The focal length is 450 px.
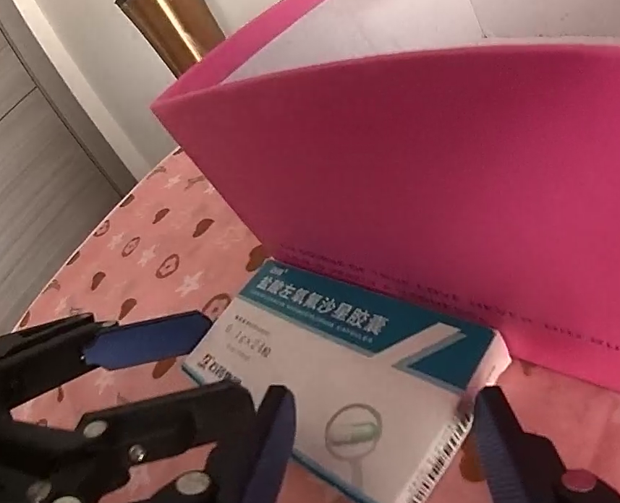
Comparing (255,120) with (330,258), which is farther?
(330,258)

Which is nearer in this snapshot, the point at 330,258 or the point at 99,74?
the point at 330,258

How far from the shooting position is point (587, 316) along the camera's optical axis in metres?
0.086

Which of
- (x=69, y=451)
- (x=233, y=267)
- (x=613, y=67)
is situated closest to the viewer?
(x=613, y=67)

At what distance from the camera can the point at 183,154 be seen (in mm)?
439

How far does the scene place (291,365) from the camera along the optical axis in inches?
5.89

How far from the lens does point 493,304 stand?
4.36 inches

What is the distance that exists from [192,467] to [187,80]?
0.507 ft

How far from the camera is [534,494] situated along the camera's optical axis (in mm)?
61

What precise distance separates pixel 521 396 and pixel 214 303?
0.163m

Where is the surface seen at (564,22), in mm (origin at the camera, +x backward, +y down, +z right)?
(-228, -155, 157)

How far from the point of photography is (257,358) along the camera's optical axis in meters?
0.161

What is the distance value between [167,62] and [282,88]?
0.390 m

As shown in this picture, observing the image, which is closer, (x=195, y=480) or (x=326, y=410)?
(x=195, y=480)

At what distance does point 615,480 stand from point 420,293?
3.24 inches

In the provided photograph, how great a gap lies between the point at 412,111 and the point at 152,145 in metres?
1.248

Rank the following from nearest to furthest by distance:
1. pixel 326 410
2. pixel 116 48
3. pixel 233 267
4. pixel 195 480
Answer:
pixel 195 480 < pixel 326 410 < pixel 233 267 < pixel 116 48

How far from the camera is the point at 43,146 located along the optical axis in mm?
1125

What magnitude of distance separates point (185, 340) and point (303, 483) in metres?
0.086

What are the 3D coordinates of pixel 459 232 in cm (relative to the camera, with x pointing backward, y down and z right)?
(-9.7, -0.5, 3.4)

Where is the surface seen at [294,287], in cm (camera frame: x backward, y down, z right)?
(-17.9, 1.4, -0.6)

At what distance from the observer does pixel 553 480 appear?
0.063 m

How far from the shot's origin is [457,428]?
0.110 meters
